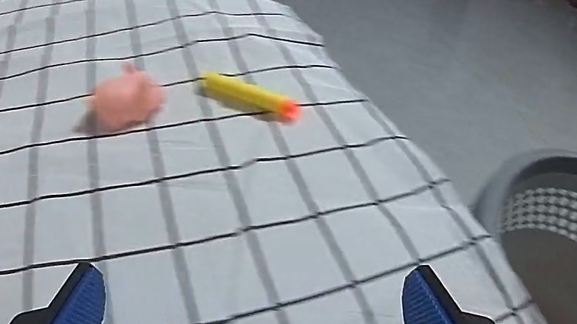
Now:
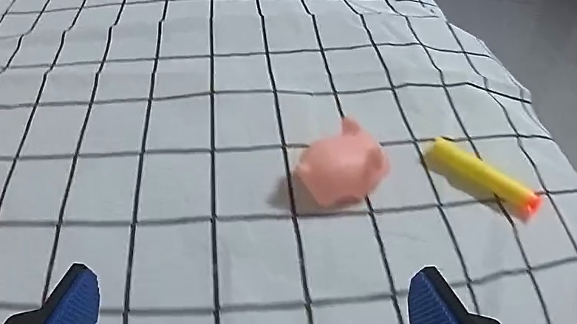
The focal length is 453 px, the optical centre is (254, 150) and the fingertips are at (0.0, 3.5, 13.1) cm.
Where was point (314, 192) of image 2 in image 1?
[106, 119]
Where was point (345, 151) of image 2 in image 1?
[122, 85]
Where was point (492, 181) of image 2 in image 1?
[254, 96]
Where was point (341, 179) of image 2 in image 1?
[119, 105]
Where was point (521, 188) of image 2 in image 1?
[280, 98]
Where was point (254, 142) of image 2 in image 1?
[70, 95]
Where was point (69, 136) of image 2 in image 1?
out of view
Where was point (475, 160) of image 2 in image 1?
[244, 85]
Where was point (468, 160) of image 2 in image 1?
[235, 85]
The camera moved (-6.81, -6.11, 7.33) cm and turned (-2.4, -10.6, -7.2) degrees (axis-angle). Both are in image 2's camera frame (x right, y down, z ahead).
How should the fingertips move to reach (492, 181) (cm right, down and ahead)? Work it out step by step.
Same point in image 1: (254, 96)
Lens distortion: too large to triangulate
Estimated depth ≈ 22.3 cm
Right of the camera ≈ 13.0 cm
Down from the camera ≈ 1.7 cm
Offset = (right, down, depth) − fingertips = (13.0, 1.7, 22.3) − (0.0, 3.5, 13.1) = (13.0, -1.8, 9.2) cm
If I closed now, would that point be between the fingertips? no
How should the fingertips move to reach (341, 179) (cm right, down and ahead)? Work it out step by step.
Same point in image 1: (119, 105)
Lens distortion: small
With the camera's turn undone = (119, 105) rotated by (2.4, 10.6, 7.2) degrees = (213, 77)
Disparity in x = 213 − 341 = -128 px
Pixels from centre = 213 − 254 = -41 px
Depth = (focal length × move right − pixels from centre × move ahead) / disparity = (453 × (-6.81) − (-41) × 7.33) / (-128) = (-3084.93 − (-300.53)) / (-128) = -2784.4 / (-128) = 21.8 cm
Right of the camera = (x − centre x) × depth / focal length = (341 − 254) × 21.8 / 453 = 4.2 cm
Down from the camera = (y − centre y) × depth / focal length = (179 − 150) × 21.8 / 453 = 1.4 cm
Offset = (right, down, depth) − fingertips = (4.2, 1.4, 21.8) − (0.0, 3.5, 13.1) = (4.2, -2.1, 8.7) cm
If I closed now, would that point be between the fingertips? no
